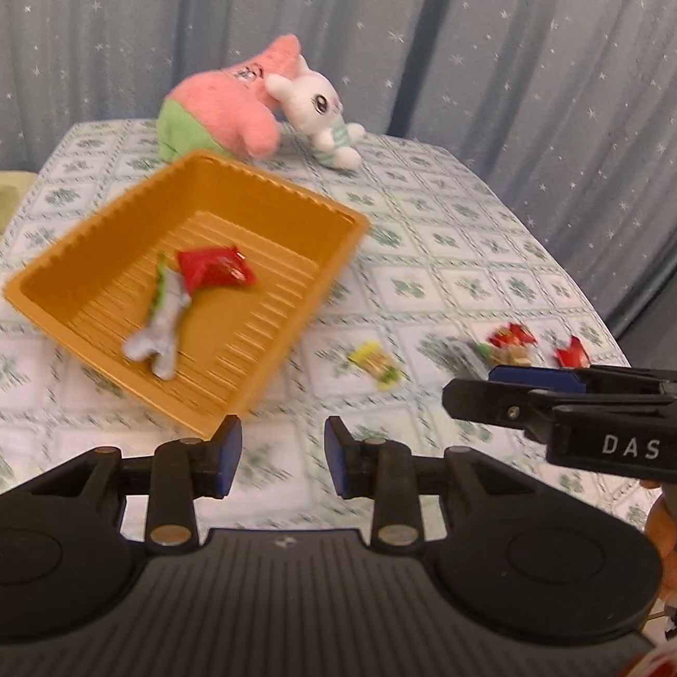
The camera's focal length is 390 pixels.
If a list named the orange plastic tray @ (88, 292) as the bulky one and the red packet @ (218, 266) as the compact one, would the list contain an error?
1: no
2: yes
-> 1
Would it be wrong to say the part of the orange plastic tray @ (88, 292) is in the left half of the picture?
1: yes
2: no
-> 2
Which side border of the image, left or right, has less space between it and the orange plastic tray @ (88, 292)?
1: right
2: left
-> 2
